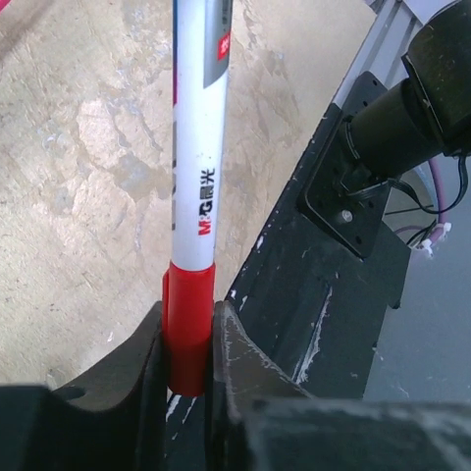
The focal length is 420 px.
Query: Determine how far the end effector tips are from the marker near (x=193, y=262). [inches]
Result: 2.2 inches.
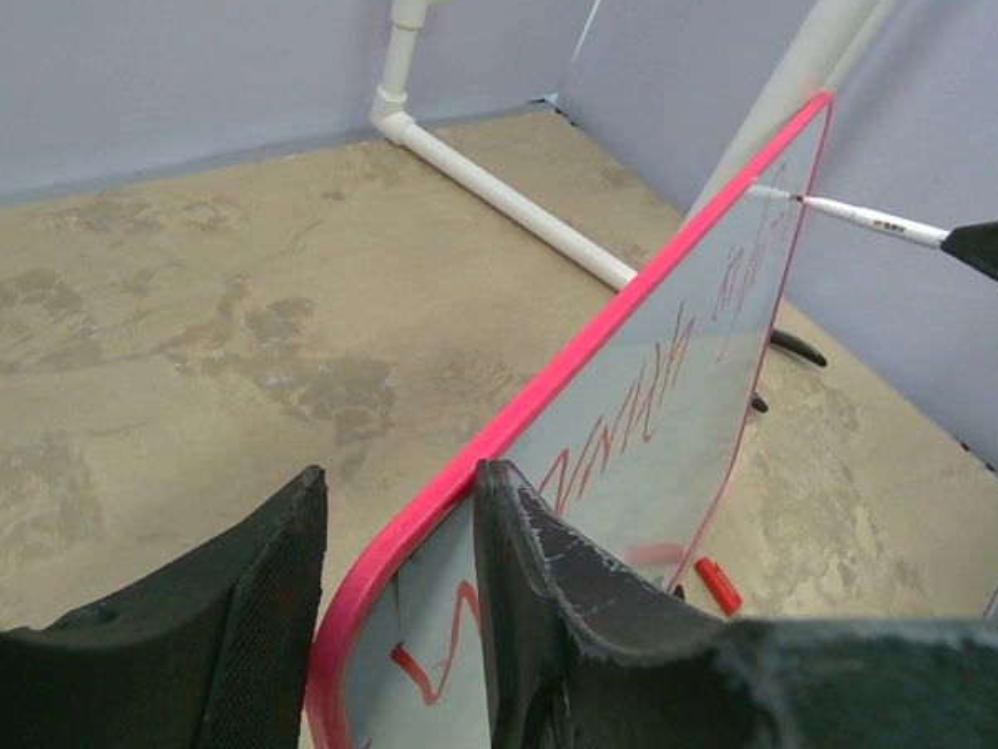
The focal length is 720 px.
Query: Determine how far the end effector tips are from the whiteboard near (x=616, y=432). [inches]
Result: 4.3 inches.
